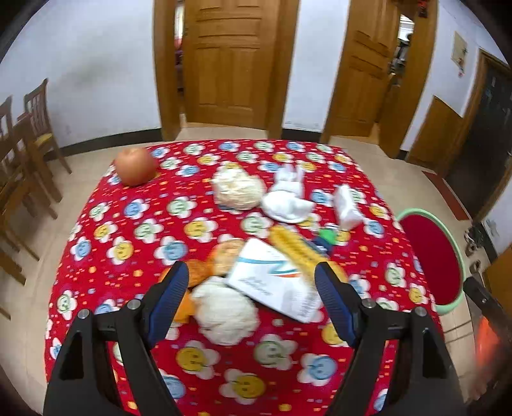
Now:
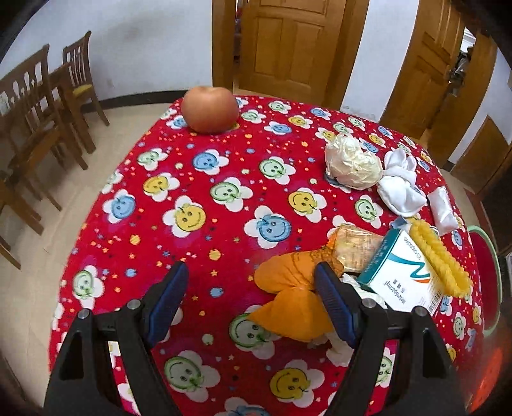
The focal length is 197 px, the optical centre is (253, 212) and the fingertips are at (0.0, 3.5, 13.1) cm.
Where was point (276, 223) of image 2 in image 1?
[176, 247]
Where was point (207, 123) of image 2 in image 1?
[132, 178]
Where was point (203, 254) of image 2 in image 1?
[131, 274]
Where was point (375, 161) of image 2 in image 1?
[254, 184]
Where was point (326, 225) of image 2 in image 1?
[213, 242]
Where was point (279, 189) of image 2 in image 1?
[180, 222]
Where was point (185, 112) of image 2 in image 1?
[118, 171]
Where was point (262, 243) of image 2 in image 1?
[166, 262]
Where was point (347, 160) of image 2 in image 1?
[224, 190]
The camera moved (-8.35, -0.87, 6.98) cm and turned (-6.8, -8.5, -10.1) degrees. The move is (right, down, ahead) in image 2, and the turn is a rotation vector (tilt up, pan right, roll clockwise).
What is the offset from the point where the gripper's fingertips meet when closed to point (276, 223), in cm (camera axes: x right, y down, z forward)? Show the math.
Match in image 1: (176, 247)
Lens distortion: too large to triangulate
Estimated depth ≈ 17.0 cm
Right of the camera = (x − centre x) × depth / focal length = (276 − 253) × 17.0 / 197 = 2.0 cm
Down from the camera = (y − centre y) × depth / focal length = (223 − 212) × 17.0 / 197 = 0.9 cm
From the fingertips = (right, down, depth) − fingertips = (2.0, 0.9, 17.0) − (0.0, 3.5, 13.1) = (2.0, -2.6, 3.9) cm
Between the fingers? no
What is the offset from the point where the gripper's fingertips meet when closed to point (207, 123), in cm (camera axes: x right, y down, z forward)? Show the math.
Match in image 1: (132, 178)
Lens distortion: too large to triangulate
Estimated depth ≈ 22.3 cm
Right of the camera ≈ -5.8 cm
Down from the camera ≈ -11.1 cm
From the fingertips = (right, down, depth) − fingertips = (-5.8, -11.1, 22.3) − (0.0, 3.5, 13.1) = (-5.8, -14.6, 9.2) cm
Between the fingers? no
